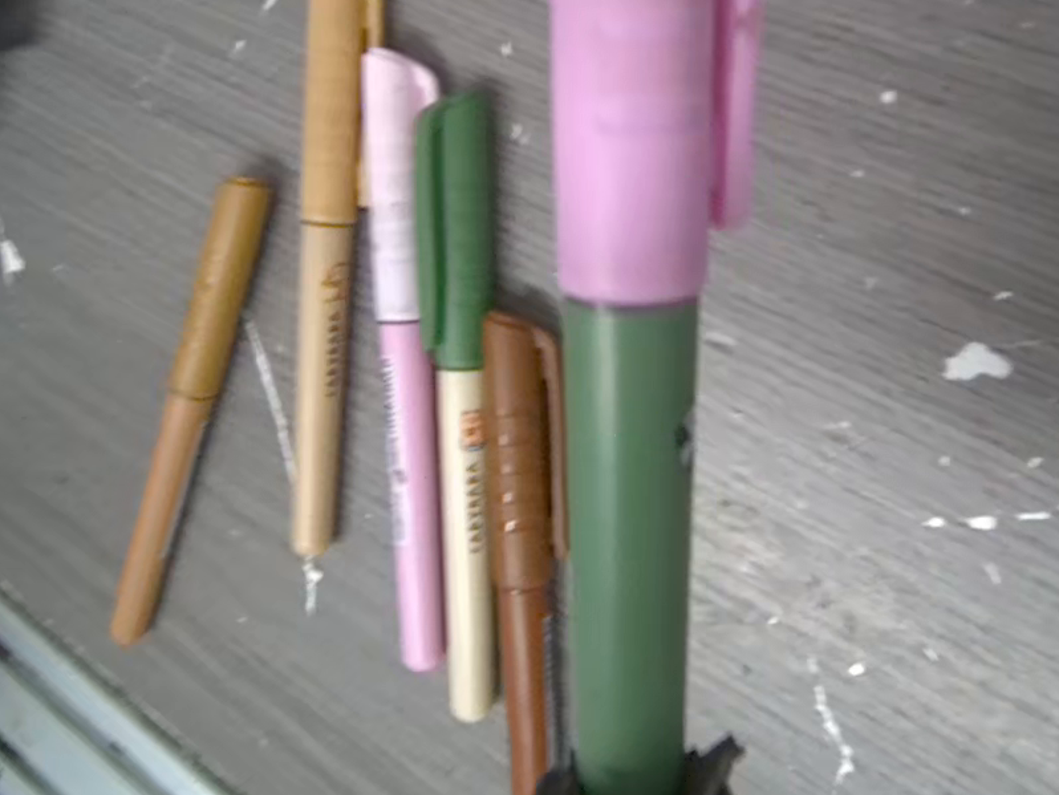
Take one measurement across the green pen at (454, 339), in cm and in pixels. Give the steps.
True size ≈ 13.5 cm
Edges: (453, 97), (456, 718)
Size in the image = √((456 − 453)² + (718 − 97)²) = 621 px
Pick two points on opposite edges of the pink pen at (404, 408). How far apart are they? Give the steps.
True size ≈ 13.5 cm
Edges: (399, 54), (409, 667)
Size in the image = √((409 − 399)² + (667 − 54)²) = 613 px
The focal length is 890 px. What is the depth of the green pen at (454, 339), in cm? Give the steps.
Distance = focal length × true size / size in the image = 890 × 13.5 / 621 = 19.3 cm
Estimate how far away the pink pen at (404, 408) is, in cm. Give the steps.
Distance = focal length × true size / size in the image = 890 × 13.5 / 613 = 19.6 cm
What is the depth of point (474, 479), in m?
0.202
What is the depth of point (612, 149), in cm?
6.8
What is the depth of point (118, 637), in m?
0.258
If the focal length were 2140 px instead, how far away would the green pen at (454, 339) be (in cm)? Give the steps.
Distance = focal length × true size / size in the image = 2140 × 13.5 / 621 = 46.5 cm
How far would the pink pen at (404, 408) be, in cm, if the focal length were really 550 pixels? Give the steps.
Distance = focal length × true size / size in the image = 550 × 13.5 / 613 = 12.1 cm
